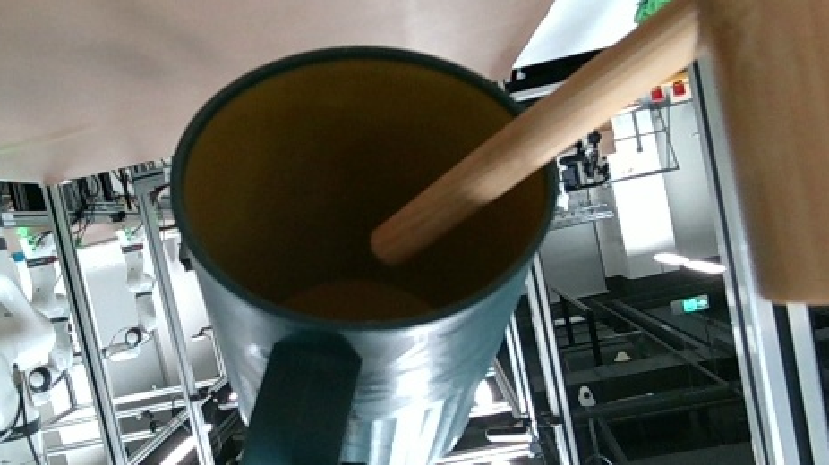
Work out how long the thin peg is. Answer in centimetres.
Approx. 7.8 centimetres.
